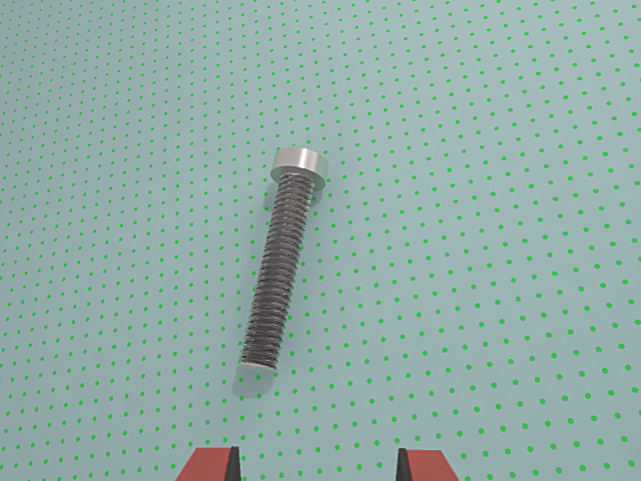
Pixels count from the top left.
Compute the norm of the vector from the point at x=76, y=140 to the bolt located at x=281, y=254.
7.7 in

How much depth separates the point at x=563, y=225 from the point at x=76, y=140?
4.4 in

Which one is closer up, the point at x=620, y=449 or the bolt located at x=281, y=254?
the point at x=620, y=449

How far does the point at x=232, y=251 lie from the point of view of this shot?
12.9 in

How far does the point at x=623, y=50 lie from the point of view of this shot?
12.1 in

